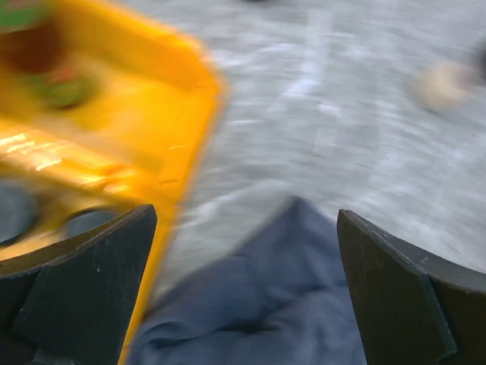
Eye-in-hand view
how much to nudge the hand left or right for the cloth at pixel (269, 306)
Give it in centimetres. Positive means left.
-1.7

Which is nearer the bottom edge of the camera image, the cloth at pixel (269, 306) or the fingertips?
The cloth at pixel (269, 306)

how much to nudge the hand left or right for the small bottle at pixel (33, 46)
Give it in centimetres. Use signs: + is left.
12.5

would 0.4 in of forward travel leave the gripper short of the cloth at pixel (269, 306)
Yes

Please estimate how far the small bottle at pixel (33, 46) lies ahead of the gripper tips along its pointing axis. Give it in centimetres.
9.0

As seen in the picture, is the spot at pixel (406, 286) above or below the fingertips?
Below

